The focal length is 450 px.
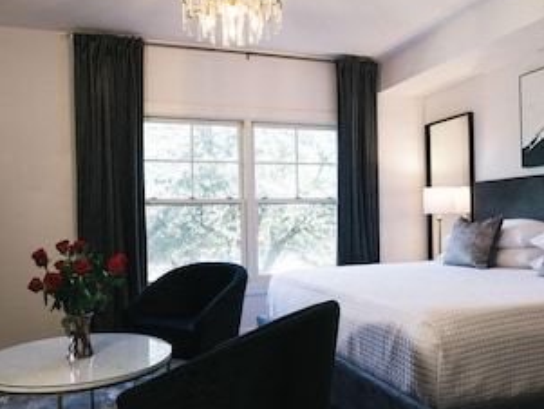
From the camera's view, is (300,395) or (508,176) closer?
(300,395)

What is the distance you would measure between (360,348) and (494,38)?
2.53 meters

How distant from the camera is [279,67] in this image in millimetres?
4427

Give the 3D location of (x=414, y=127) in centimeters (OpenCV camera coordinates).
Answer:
(151, -81, 491)

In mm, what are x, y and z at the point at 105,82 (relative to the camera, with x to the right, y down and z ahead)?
(-1386, -1006, 3764)

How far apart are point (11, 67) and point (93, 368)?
282 cm

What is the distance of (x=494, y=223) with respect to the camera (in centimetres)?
349

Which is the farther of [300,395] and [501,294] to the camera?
[501,294]

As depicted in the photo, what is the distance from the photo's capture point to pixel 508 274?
118 inches

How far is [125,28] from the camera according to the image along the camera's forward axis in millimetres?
3744

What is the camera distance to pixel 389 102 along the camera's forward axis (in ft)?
15.8

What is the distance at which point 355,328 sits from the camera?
2.25 metres

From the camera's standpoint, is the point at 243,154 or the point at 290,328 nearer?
the point at 290,328

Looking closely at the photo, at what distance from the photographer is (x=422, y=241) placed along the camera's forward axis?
489cm

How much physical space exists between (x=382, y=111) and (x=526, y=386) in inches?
132

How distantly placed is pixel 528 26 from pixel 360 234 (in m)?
2.17

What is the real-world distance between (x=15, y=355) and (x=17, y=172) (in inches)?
77.0

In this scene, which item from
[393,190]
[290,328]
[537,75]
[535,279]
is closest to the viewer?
[290,328]

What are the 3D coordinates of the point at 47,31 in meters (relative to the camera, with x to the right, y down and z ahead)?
(-1.87, -1.43, 3.77)

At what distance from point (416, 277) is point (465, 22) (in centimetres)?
211

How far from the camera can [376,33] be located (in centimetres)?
403

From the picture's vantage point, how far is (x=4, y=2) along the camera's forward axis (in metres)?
3.26

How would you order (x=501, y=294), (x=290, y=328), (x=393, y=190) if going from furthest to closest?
(x=393, y=190) → (x=501, y=294) → (x=290, y=328)
